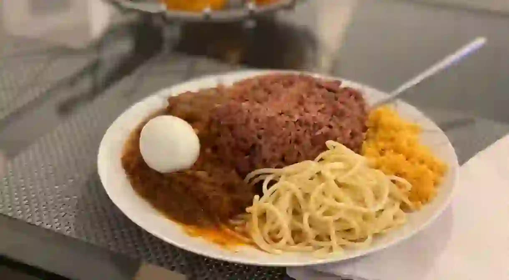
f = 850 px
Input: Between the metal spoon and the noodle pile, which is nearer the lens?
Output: the noodle pile
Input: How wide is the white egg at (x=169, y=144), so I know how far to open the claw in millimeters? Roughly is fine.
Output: approx. 42 mm
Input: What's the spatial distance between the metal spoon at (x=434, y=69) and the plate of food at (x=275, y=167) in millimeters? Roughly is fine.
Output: approx. 200 mm
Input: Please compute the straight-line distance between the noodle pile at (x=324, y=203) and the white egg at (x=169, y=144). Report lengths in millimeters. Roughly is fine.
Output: approx. 114 mm
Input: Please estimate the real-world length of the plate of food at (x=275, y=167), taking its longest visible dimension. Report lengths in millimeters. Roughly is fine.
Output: approx. 254 mm
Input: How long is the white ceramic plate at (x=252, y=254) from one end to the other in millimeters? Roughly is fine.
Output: approx. 246 mm
